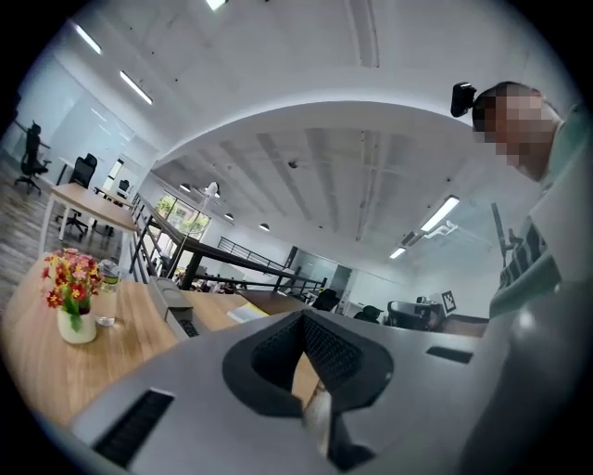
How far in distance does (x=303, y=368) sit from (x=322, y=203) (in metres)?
4.902

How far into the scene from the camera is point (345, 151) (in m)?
2.516

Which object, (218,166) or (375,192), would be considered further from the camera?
(218,166)

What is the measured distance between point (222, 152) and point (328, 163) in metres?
3.477

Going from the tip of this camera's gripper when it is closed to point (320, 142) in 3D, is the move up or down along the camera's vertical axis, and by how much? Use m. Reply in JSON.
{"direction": "up", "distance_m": 2.114}

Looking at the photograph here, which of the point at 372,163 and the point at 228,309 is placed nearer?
the point at 228,309

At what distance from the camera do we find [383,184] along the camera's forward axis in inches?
107.56

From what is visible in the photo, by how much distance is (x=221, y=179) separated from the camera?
557.0cm

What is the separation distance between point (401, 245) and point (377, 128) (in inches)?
146.27

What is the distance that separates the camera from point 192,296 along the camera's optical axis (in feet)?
2.092

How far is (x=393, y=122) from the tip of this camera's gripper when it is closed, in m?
1.088

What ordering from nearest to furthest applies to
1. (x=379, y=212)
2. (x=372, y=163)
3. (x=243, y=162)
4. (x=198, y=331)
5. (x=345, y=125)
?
(x=198, y=331) → (x=345, y=125) → (x=372, y=163) → (x=379, y=212) → (x=243, y=162)

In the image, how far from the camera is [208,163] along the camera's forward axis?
4.681 meters

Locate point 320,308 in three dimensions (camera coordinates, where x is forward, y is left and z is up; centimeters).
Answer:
(268.7, -43.9, -138.8)

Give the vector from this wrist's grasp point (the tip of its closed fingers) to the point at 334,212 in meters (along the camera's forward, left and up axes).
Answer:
(4.952, -1.341, 1.087)

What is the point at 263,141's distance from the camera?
3.093 meters

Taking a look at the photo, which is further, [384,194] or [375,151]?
[384,194]

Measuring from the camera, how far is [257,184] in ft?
16.610

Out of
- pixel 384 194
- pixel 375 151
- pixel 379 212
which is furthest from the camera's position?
pixel 379 212

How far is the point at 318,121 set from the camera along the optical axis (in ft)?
2.761

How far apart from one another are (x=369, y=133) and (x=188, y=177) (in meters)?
7.374

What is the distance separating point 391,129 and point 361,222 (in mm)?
4131

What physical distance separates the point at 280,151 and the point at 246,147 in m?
1.174

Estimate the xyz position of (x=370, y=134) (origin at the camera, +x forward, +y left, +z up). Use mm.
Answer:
(1812, -1161, 1720)

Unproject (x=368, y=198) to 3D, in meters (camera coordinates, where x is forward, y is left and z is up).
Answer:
(3.237, -1.753, 1.074)

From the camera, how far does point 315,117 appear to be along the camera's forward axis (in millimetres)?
814

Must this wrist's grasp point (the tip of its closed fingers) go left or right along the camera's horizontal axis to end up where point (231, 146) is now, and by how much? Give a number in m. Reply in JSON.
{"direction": "left", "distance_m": 2.121}
